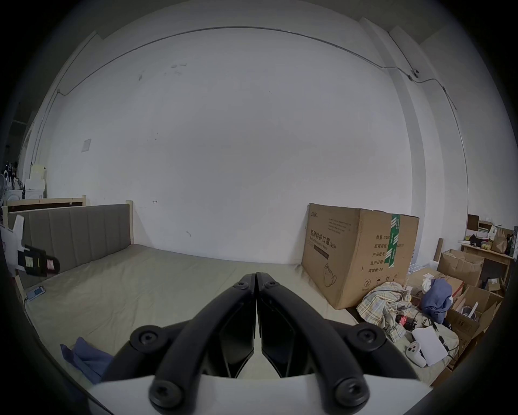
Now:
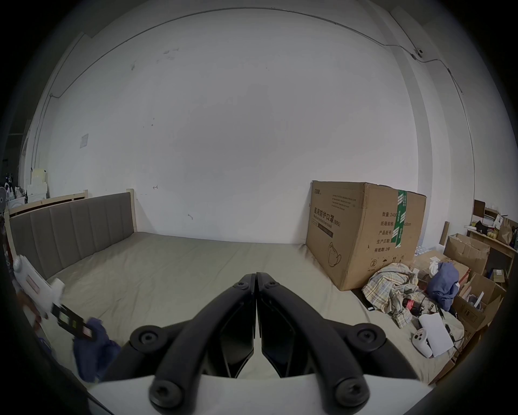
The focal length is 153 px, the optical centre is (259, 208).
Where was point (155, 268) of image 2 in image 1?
[154, 283]
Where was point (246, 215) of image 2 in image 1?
[244, 235]
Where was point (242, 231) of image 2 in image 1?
[239, 250]
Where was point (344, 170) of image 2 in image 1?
[340, 193]
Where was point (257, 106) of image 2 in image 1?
[259, 129]
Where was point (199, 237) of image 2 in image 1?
[196, 254]
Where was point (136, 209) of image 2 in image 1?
[134, 221]
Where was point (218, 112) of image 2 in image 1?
[221, 132]
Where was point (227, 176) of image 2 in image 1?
[227, 196]
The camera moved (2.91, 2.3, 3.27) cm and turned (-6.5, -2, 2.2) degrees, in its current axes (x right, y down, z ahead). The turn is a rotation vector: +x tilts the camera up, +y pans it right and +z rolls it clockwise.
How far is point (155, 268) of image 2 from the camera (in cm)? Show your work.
Match in image 1: (154, 283)
Lens distortion: too large to triangulate
Depth ~ 64.4 cm
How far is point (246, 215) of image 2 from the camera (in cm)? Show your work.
Match in image 1: (244, 235)
Lens distortion: small
Corrected for the turn = (244, 235) rotated by (6.5, 2, -2.2) degrees = (250, 218)
Disparity in x = 250 - 246 = 4 px, too small to triangulate
Depth ~ 114.2 cm
